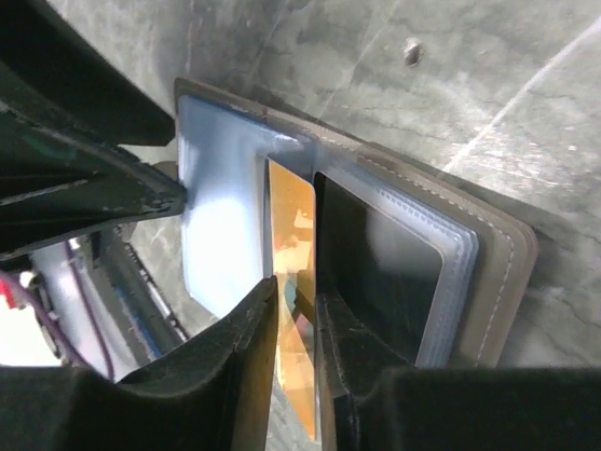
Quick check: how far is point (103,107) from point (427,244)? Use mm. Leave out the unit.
155
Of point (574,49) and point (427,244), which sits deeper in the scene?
point (427,244)
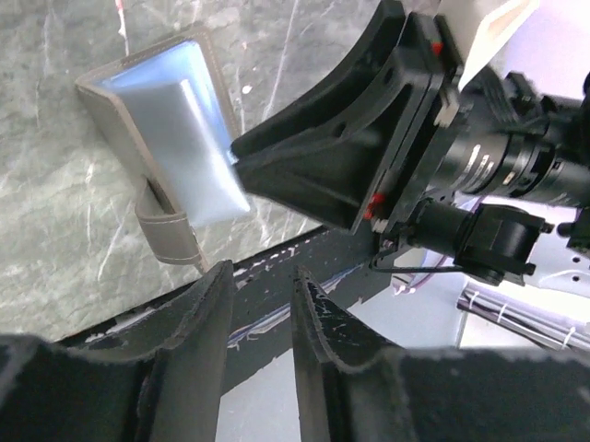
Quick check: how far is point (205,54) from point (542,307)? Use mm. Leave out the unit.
764
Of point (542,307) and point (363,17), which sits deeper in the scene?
point (542,307)
